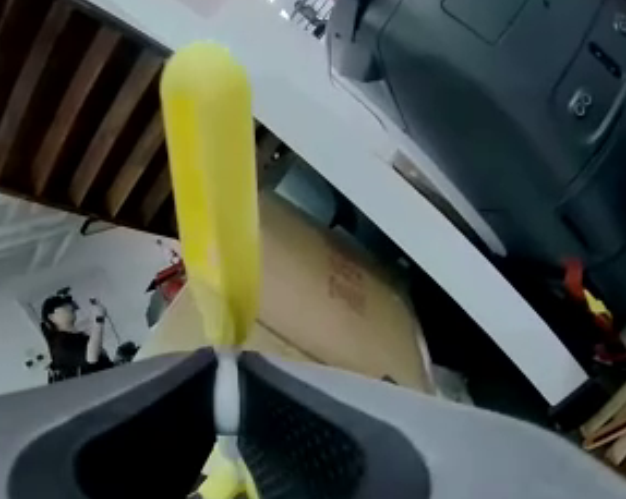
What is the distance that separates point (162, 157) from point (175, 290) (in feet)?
4.434

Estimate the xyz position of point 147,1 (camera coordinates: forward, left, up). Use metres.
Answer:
(0.545, 0.351, 0.559)

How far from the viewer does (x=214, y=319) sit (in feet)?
0.340

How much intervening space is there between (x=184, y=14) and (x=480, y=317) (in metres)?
0.851

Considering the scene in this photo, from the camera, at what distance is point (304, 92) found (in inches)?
22.34

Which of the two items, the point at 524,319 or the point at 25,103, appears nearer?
the point at 524,319

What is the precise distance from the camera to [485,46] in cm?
52.7

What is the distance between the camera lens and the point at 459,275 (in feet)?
2.011

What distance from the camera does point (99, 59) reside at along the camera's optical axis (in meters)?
1.242

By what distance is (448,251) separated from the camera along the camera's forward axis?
605mm

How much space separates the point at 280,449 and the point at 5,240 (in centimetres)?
286.9

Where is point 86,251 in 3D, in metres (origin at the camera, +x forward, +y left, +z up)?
(2.917, 2.329, -0.094)

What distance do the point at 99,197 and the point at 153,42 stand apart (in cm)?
115.3

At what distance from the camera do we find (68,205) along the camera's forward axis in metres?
1.719

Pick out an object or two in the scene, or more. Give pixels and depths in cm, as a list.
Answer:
- yellow brush (210, 195): 9.1 cm

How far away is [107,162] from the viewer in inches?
66.97

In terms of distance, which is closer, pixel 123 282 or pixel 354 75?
pixel 354 75
